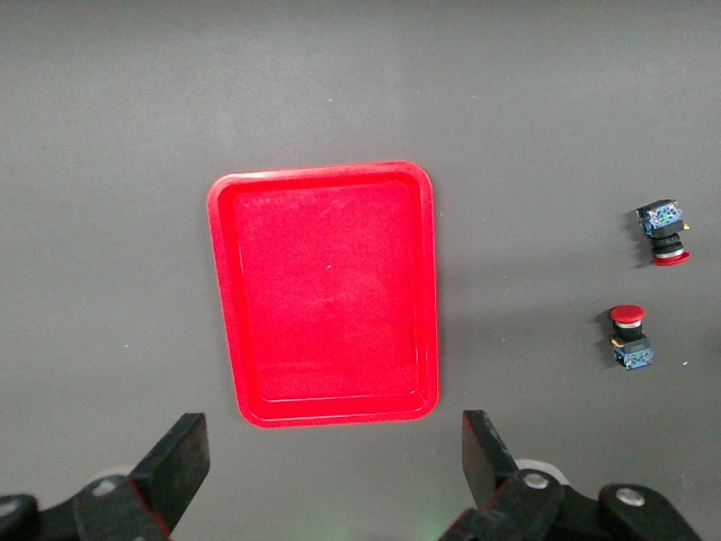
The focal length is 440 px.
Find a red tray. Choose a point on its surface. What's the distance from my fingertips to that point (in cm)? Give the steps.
Where the fingertips would meet: at (336, 440), depth ≈ 16.4 cm
Red tray: at (323, 295), depth ≈ 56.5 cm
Ahead = object depth - fingertip depth = 56.5 - 16.4 = 40.1 cm
Right of the fingertips ≈ -4.1 cm
Down from the fingertips ≈ -3.6 cm
Distance = √(ahead² + right² + down²) = √(40.1² + (-4.1)² + (-3.6)²) = 40.5 cm
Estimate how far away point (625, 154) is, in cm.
52.3
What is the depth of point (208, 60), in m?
0.499
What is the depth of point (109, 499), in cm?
10.0
